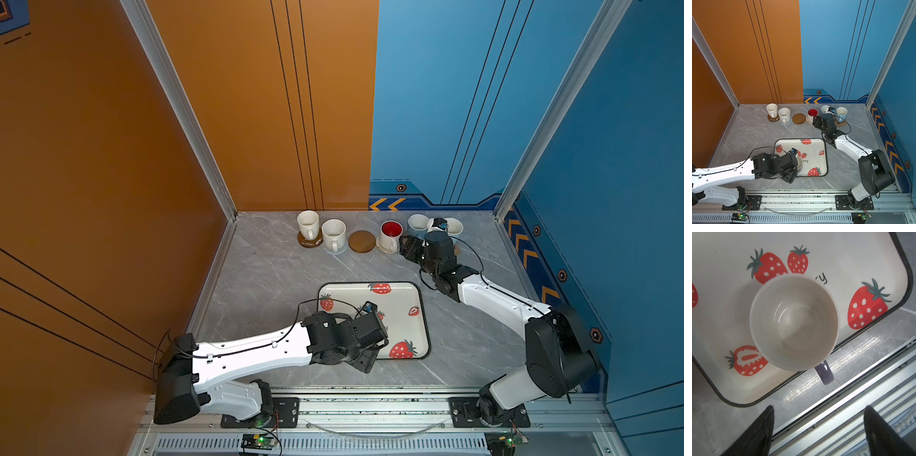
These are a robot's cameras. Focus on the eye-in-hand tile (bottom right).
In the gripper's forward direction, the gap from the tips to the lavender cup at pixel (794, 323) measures 13.1cm.
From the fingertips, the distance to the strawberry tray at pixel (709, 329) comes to 20.7cm.
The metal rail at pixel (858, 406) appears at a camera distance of 23.7cm.
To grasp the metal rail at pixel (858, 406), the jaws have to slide right.
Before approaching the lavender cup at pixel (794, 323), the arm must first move 3.8cm to the left and 2.3cm up.
